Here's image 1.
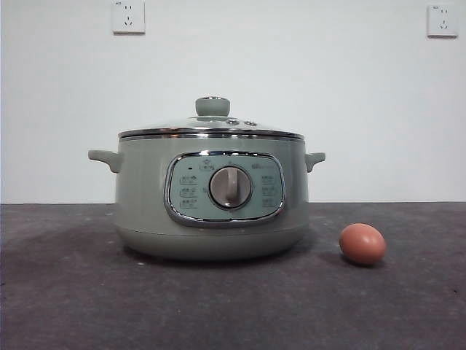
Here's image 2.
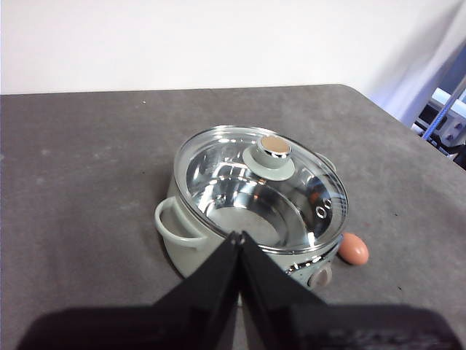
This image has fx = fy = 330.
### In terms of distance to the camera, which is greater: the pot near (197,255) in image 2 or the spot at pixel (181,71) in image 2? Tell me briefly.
The spot at pixel (181,71) in image 2 is deeper.

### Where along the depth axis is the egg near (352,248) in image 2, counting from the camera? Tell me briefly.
21.1 in, roughly.

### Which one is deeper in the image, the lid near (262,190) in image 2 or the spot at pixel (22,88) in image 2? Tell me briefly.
The spot at pixel (22,88) in image 2 is the more distant one.

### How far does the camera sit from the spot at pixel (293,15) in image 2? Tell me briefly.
Depth: 35.2 in.

